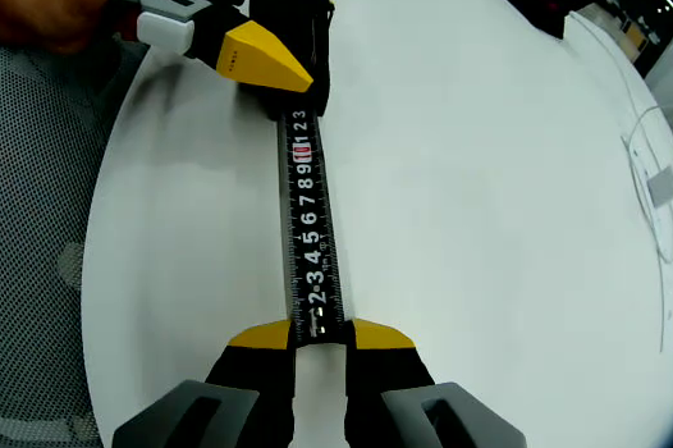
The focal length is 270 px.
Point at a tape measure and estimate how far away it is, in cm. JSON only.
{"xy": [311, 260], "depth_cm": 11.7}
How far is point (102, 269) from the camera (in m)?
0.135
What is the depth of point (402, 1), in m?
0.251
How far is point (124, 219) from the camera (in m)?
0.151
